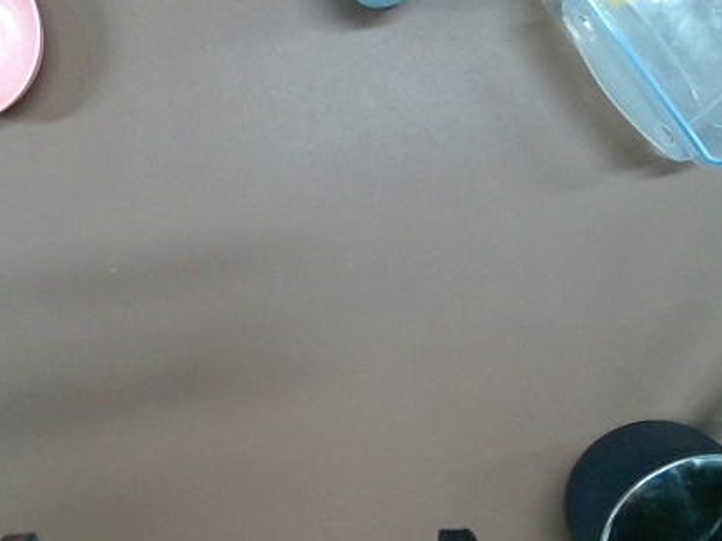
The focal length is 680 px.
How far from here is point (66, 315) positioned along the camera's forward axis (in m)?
0.569

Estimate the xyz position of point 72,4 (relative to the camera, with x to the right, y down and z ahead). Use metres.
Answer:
(-0.235, -0.217, 0.531)

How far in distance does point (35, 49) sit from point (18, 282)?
19.7 cm

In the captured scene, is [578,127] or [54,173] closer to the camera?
[54,173]

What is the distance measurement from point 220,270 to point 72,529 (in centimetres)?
28.7

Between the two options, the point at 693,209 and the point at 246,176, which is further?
the point at 693,209

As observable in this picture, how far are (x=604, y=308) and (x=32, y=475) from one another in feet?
1.780

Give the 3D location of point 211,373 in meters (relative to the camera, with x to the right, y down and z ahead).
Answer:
(-0.134, 0.092, 0.591)

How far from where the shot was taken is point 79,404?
0.583 m

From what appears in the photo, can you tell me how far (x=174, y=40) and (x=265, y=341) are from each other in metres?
0.265

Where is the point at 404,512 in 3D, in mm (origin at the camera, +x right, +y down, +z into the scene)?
(40, 228, 632)

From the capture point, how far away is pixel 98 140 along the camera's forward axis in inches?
21.64

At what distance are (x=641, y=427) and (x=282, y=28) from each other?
0.474m

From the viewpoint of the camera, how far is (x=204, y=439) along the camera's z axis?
600 millimetres

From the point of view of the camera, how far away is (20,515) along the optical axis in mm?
592

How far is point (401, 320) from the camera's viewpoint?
1.974 ft

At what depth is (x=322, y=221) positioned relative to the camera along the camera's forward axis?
581mm

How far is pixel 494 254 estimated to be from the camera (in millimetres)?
602

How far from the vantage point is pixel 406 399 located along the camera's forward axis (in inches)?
24.17

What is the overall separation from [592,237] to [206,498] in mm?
419
